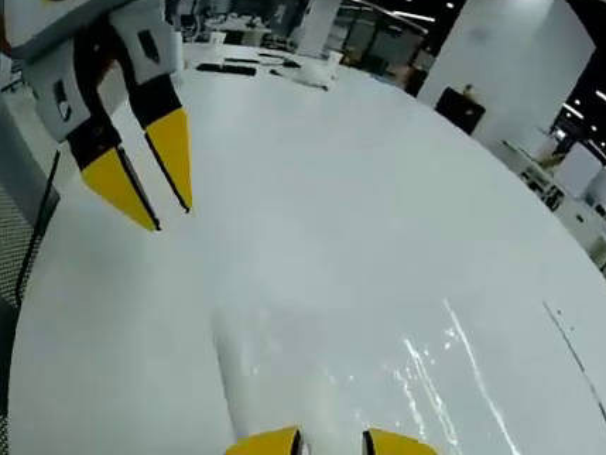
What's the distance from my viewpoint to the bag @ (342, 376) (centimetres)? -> Roughly 17.3 centimetres from the viewpoint.
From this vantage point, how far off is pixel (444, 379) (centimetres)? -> It's about 18.6 centimetres away.
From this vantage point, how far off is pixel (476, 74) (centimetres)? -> About 202.3 centimetres from the camera.
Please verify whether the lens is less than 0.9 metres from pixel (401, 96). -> no
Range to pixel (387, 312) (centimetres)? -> 22.5 centimetres or so.
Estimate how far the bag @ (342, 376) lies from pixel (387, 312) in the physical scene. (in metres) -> It's about 0.073 metres.
